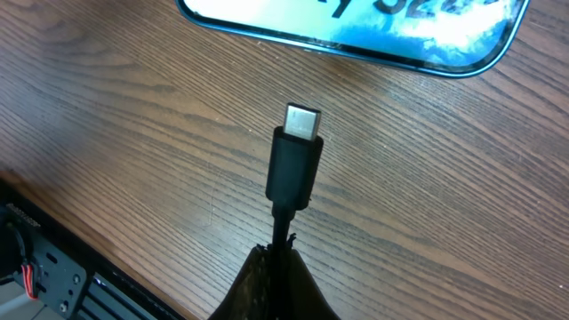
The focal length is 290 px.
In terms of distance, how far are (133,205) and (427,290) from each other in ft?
0.930

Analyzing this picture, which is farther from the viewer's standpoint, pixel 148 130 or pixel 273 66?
pixel 148 130

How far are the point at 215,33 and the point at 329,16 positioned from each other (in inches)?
8.41

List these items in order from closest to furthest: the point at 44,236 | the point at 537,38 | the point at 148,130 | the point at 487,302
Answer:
the point at 537,38, the point at 487,302, the point at 148,130, the point at 44,236

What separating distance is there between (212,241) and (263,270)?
21.5 centimetres

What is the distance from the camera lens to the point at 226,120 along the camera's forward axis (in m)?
0.256

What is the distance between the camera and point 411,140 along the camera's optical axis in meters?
0.219

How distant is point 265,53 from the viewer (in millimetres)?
239

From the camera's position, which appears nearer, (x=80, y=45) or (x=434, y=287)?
(x=434, y=287)

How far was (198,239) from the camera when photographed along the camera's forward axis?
0.921 feet

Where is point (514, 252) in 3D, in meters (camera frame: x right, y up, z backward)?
(0.172, -0.070, -0.212)

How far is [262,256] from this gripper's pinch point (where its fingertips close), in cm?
1.3

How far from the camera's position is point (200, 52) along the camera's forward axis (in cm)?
25.4

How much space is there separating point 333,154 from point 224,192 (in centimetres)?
10.6

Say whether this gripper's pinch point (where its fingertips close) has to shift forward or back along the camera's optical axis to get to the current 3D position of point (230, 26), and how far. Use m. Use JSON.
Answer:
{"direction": "back", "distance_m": 0.027}

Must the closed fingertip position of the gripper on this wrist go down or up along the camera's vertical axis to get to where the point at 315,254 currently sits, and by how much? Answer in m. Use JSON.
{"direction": "down", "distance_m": 0.049}

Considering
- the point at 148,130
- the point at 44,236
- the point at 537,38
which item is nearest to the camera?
the point at 537,38

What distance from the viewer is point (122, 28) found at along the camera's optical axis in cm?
27.2

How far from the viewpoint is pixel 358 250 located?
9.49 inches

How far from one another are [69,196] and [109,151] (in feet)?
0.261

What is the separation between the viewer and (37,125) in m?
0.315

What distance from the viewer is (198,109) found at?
262 millimetres

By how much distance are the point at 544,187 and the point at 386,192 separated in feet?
0.347

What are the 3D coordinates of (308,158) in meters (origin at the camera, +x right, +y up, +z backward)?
(0.008, 0.000, -0.081)

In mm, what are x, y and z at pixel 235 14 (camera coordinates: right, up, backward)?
(-11, 33, -66)

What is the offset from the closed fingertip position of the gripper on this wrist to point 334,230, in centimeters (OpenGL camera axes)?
(4.5, -2.6, -14.9)

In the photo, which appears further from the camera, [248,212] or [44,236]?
[44,236]
